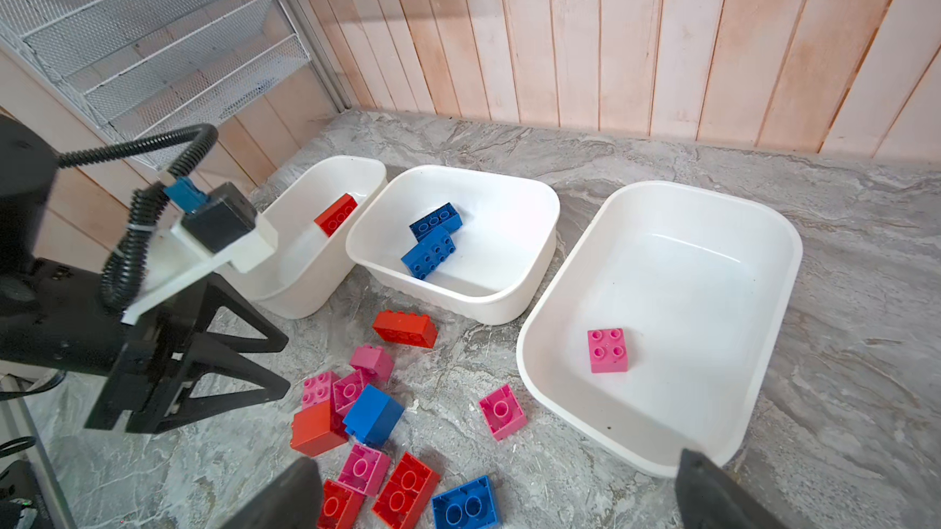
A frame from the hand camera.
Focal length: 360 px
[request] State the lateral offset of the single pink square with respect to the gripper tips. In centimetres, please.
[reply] 11 centimetres to the right.
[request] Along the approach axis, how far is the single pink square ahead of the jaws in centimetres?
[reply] Roughly 19 centimetres.
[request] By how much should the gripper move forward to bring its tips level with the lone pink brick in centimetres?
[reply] 17 centimetres.
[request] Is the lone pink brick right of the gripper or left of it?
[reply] right
